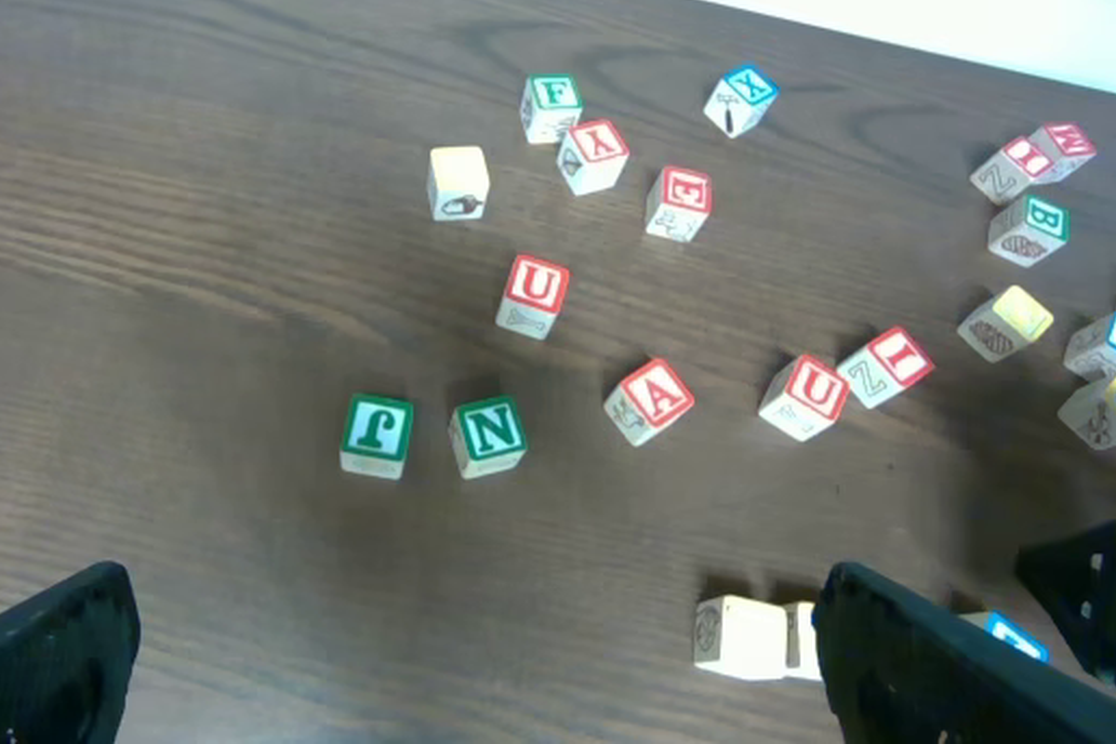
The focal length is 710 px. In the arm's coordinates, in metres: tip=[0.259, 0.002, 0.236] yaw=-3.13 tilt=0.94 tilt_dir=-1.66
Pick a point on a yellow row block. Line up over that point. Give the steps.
Yellow row block: at (740, 636)
Spot straight below the gripper: (384, 681)
Gap right in the picture ≈ 0.155 m
Gap up in the picture ≈ 0.019 m
Picture right, in the arm's axes = (cos(yaw), sin(yaw)) = (cos(-3.13), sin(-3.13)) = (-1.000, -0.012)
Picture up, in the arm's axes = (-sin(yaw), cos(yaw)) = (0.012, -1.000)
Move = gap right * picture right + gap up * picture up = 0.155 * (-1.000, -0.012) + 0.019 * (0.012, -1.000) = (-0.155, -0.021) m
New position = tip + move = (0.259, 0.002) + (-0.155, -0.021) = (0.104, -0.019) m
Distance to move = sqrt((-0.155)^2 + (-0.021)^2) = 0.156 m
Lined up to begin with (within 0.02 m)? 0.156 >= 0.02, so no
